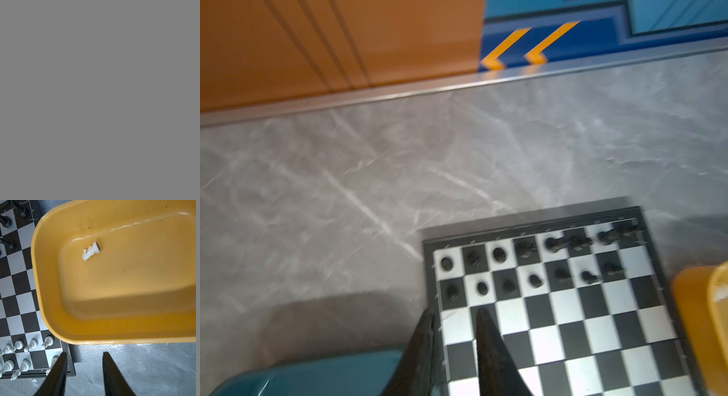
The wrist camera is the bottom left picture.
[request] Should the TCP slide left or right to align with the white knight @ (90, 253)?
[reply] right
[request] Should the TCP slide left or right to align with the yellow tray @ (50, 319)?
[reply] left
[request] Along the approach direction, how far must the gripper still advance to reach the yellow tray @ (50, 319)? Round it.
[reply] approximately 6 cm
